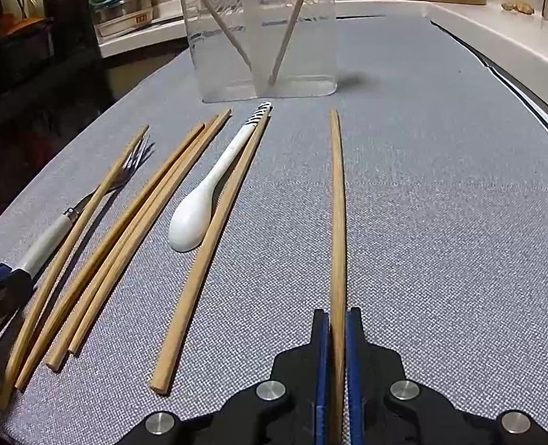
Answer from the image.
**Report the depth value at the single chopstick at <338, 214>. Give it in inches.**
7.0

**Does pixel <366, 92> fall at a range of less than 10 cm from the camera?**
Nope.

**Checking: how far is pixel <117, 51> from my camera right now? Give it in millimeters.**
798

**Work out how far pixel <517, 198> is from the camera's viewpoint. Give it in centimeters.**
16.6

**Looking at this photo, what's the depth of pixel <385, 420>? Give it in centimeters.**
6.9

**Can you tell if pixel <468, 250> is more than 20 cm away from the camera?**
Nope.

